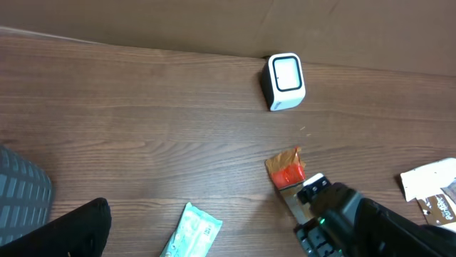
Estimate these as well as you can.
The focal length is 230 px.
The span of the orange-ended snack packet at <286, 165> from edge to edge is 8.6 cm.
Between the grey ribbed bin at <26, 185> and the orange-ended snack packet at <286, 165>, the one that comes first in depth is the grey ribbed bin.
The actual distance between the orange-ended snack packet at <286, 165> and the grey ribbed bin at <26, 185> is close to 46.5 cm.
